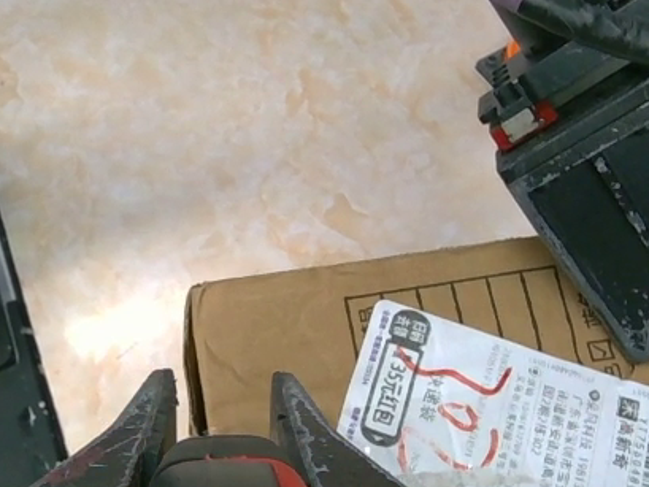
Camera distance of the white shipping label @ (527, 419)? [centimetres] Answer in a sentence. Looking through the camera, the white shipping label @ (527, 419) is about 22.3cm away.
point (535, 73) or point (26, 456) nearer to camera
Answer in a sentence. From the camera's viewpoint, the closer of point (535, 73) and point (26, 456) is point (535, 73).
Who's farther from the camera here, point (162, 410) or point (186, 154)? Answer in a sentence. Given point (162, 410) and point (186, 154), the farther one from the lens is point (186, 154).
Tell me how far it is between point (453, 360) and point (140, 306). [centimetres] Answer in a sentence. Point (453, 360) and point (140, 306) sit about 30.9cm from each other.
At what distance from the camera does point (140, 306) appear? [centimetres] Answer in a sentence. Along the camera's viewing axis, point (140, 306) is 48.3cm out.
